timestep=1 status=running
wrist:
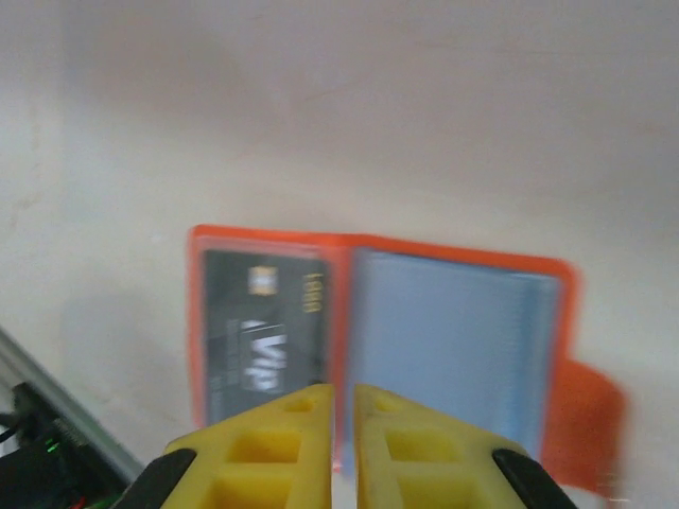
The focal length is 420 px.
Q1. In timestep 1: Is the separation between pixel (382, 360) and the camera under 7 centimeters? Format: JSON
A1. {"value": false}

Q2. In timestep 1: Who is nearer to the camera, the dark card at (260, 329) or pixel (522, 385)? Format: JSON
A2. {"value": "pixel (522, 385)"}

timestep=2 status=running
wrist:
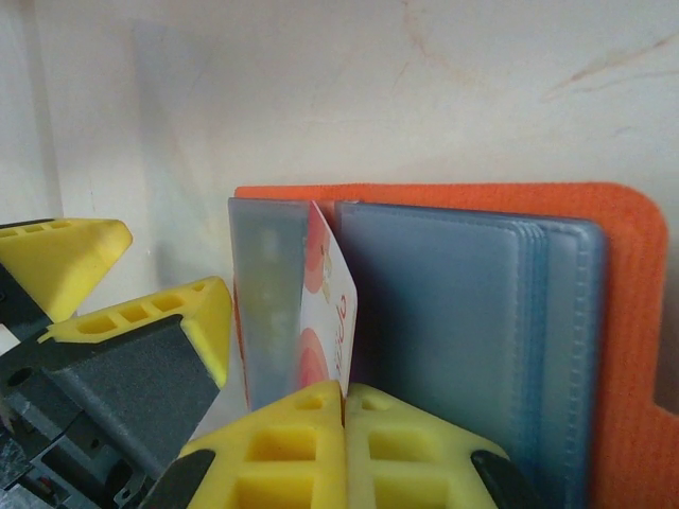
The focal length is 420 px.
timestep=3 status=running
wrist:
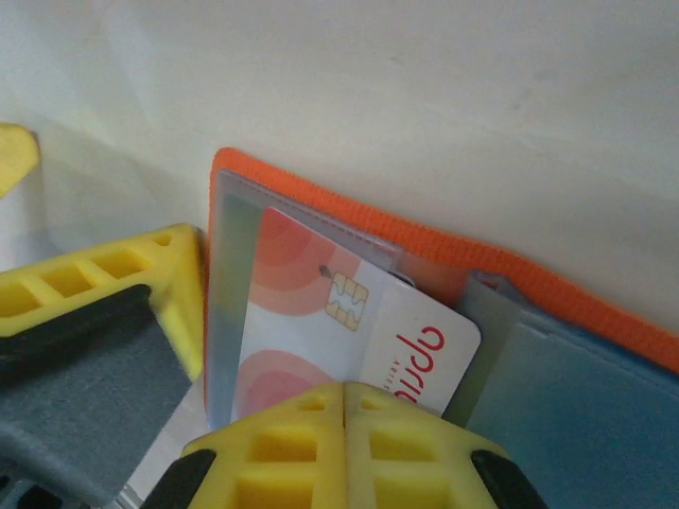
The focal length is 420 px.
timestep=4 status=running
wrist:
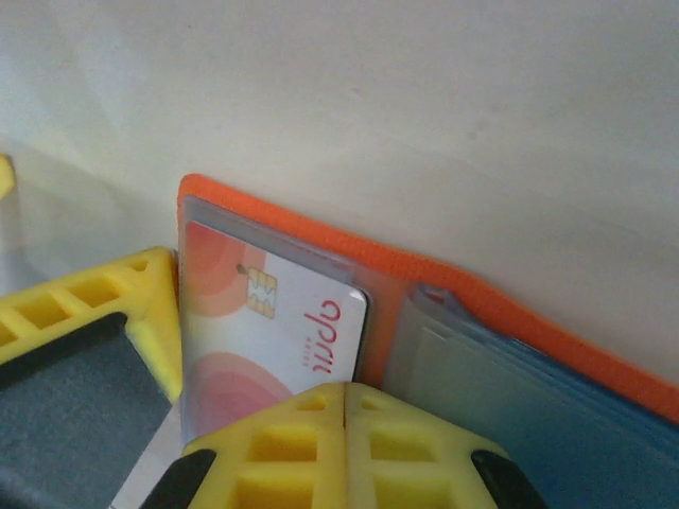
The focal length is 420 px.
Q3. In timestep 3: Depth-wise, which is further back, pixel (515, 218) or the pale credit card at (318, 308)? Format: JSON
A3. {"value": "pale credit card at (318, 308)"}

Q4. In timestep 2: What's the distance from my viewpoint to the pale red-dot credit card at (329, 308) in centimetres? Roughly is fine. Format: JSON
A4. {"value_cm": 10}

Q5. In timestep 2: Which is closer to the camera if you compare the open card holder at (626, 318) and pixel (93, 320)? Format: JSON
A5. {"value": "open card holder at (626, 318)"}

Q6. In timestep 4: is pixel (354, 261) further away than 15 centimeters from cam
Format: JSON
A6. {"value": false}

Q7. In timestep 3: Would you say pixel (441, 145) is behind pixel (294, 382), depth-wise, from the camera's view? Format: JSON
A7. {"value": false}

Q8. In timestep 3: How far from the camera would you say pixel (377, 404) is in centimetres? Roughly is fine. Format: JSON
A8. {"value_cm": 8}

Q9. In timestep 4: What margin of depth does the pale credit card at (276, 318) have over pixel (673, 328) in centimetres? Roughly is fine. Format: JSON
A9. {"value_cm": 4}

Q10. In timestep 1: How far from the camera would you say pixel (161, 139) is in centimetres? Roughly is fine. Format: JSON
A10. {"value_cm": 23}

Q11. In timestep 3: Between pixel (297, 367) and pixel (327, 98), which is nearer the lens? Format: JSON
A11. {"value": "pixel (327, 98)"}

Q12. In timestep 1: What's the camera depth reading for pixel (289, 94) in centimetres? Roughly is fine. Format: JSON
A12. {"value_cm": 17}

